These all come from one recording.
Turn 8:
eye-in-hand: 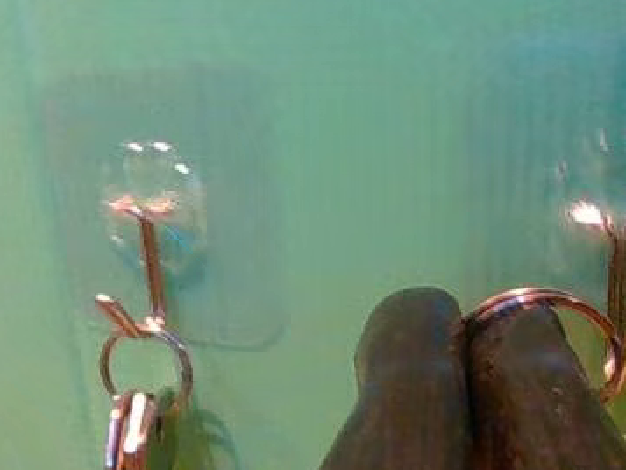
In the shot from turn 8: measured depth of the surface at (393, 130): 126 millimetres.
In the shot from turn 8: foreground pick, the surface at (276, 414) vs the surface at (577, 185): The surface at (577, 185).
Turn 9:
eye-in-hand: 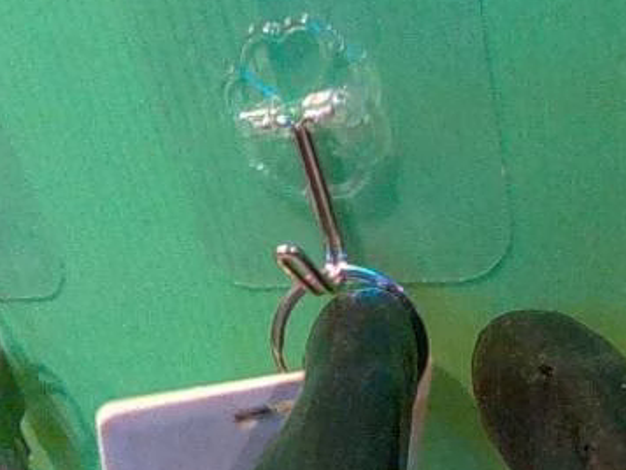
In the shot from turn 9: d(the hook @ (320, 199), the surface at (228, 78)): 23 millimetres.
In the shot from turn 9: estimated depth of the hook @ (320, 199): 114 millimetres.
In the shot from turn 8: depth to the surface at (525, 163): 116 millimetres.
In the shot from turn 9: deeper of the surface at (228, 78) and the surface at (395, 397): The surface at (228, 78).
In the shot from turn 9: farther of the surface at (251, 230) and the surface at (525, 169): The surface at (251, 230).
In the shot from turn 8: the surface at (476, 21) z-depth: 115 millimetres.
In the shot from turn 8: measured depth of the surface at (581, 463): 60 millimetres.
